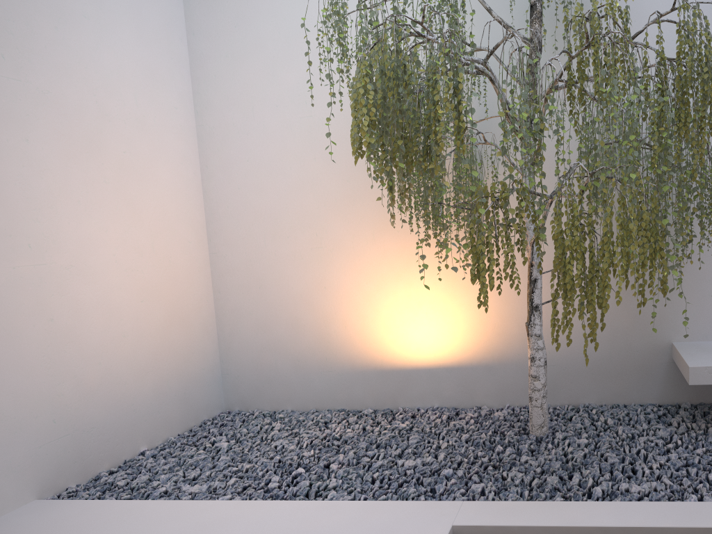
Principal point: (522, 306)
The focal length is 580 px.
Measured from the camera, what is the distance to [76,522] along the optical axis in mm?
2563

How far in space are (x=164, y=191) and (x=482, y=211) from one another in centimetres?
250

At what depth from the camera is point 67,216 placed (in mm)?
3029

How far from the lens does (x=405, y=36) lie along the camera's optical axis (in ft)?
7.73

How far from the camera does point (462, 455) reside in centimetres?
321

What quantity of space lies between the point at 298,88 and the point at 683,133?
105 inches

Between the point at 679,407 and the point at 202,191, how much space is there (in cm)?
361

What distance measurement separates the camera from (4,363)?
2.69 m

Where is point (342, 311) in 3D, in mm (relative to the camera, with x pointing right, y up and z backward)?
(-1243, -37, -4081)

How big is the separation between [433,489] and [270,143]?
2668 mm

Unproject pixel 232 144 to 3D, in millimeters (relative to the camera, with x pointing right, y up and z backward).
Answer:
(-2000, 1110, -4015)

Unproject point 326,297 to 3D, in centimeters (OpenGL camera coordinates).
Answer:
(-136, 6, -408)

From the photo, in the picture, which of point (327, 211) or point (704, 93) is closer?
point (704, 93)

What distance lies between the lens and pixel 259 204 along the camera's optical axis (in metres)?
4.05

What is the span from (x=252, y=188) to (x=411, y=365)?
65.2 inches

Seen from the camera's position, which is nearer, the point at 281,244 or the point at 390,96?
the point at 390,96

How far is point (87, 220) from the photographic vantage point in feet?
10.3

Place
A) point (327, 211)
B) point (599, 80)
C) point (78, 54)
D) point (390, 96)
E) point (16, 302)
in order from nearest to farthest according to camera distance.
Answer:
point (390, 96) → point (599, 80) → point (16, 302) → point (78, 54) → point (327, 211)

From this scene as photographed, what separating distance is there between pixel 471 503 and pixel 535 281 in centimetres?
130

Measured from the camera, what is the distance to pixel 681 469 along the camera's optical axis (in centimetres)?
285

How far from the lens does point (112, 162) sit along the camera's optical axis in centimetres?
333

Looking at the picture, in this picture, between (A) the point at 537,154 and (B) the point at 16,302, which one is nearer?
(A) the point at 537,154

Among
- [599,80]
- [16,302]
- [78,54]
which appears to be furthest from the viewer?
[78,54]
